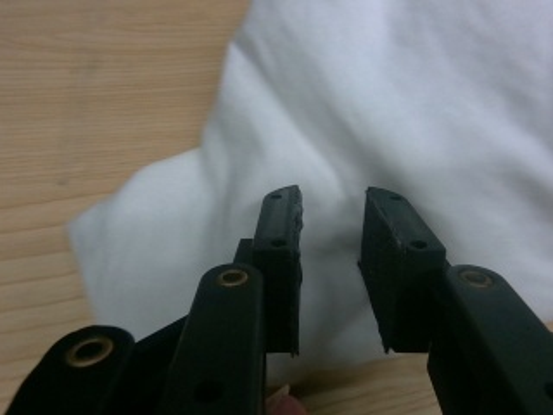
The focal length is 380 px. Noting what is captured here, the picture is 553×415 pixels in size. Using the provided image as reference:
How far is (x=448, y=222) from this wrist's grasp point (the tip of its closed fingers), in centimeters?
4.3

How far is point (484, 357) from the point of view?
0.05m

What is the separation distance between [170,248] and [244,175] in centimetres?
3.6

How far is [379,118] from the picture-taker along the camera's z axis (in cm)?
13.8

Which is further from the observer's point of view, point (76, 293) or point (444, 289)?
point (76, 293)

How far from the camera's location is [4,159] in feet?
0.51

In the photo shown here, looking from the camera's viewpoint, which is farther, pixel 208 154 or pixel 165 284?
pixel 208 154

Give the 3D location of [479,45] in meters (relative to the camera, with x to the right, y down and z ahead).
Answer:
(0.085, -0.068, 0.152)

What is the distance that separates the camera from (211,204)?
131 mm

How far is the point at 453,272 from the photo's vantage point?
2.81 inches

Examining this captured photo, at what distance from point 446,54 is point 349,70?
0.04 meters

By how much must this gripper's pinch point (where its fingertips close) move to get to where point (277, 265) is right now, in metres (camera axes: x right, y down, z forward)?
(-0.016, 0.004, -0.035)

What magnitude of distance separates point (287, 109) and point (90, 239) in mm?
88

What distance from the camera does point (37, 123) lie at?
16.6 cm

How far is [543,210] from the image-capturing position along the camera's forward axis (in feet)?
0.40

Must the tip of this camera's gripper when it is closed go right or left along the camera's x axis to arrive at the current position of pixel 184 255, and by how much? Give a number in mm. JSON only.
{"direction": "left", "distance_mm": 44}

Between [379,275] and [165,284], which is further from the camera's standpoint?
[165,284]

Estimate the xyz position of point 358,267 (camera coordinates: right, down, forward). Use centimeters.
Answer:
(2.5, 1.8, 11.4)

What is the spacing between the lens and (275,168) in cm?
13.4

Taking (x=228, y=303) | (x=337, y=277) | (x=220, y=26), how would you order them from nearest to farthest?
(x=228, y=303) < (x=337, y=277) < (x=220, y=26)

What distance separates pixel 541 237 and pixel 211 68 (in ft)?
0.50

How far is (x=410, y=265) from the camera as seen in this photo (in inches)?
2.90

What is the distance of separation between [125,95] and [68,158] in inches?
1.48

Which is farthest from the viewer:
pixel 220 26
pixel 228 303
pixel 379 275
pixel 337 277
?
pixel 220 26

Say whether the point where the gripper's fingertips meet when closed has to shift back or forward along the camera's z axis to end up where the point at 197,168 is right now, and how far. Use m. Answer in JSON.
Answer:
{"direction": "forward", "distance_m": 0.029}

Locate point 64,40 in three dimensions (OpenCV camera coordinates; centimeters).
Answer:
(-10.6, -8.4, 19.3)

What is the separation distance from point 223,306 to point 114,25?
7.43 inches
